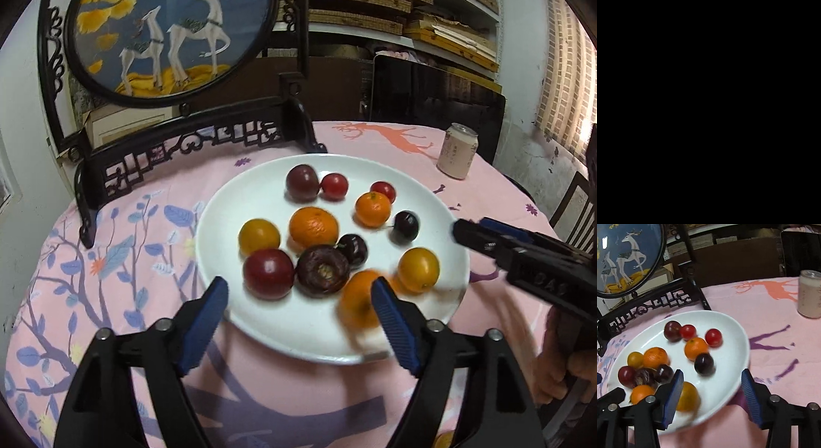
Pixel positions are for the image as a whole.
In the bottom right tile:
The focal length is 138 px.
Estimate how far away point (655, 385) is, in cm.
18.8
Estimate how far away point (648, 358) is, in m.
0.204
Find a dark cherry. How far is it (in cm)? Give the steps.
Position in the image: (704, 363)
Edge pixels: (694, 367), (714, 362)
Span in pixels = √((714 − 694)² + (367 − 362)²) = 21 px
Physical span ≈ 2.7 cm
Distance from the camera = focal length × physical span / span in pixels = 138 × 2.7 / 21 = 17.7 cm
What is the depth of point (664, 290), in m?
0.359
